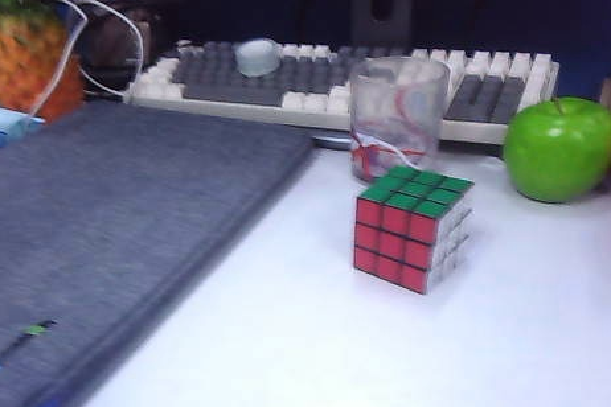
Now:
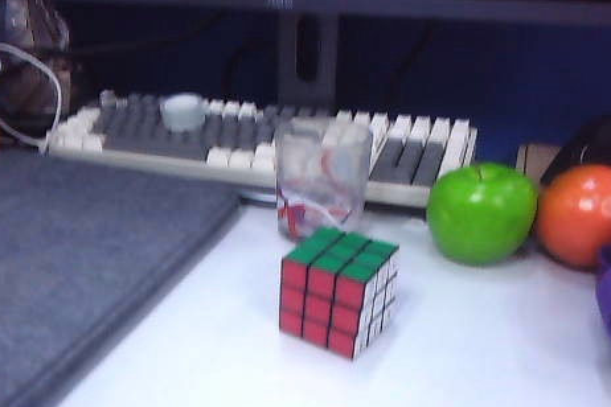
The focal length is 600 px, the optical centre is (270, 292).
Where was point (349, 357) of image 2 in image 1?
[422, 292]
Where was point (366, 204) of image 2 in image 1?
[441, 142]
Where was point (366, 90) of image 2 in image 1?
[442, 27]
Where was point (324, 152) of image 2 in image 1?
[399, 91]
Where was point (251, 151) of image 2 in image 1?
[325, 94]
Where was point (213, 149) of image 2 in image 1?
[287, 94]
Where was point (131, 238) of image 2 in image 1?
[212, 182]
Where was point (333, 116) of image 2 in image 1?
[408, 55]
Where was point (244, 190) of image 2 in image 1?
[317, 134]
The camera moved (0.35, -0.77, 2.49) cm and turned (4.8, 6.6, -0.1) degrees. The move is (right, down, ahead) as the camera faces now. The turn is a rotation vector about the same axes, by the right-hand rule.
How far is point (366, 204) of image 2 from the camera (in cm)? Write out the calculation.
In image 1: (441, 142)
Lens distortion: small
Corrected for the turn = (441, 142) rotated by (-4.8, -6.6, 0.1) degrees = (366, 198)
Shift in y = 198 - 204 = -6 px, too small to triangulate
Estimated depth ~ 56.1 cm
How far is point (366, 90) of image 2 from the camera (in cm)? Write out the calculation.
In image 1: (442, 27)
Lens distortion: small
Corrected for the turn = (442, 27) rotated by (-4.8, -6.6, 0.1) degrees = (365, 91)
Shift in x = 365 - 366 = -1 px, too small to triangulate
Estimated depth ~ 65.6 cm
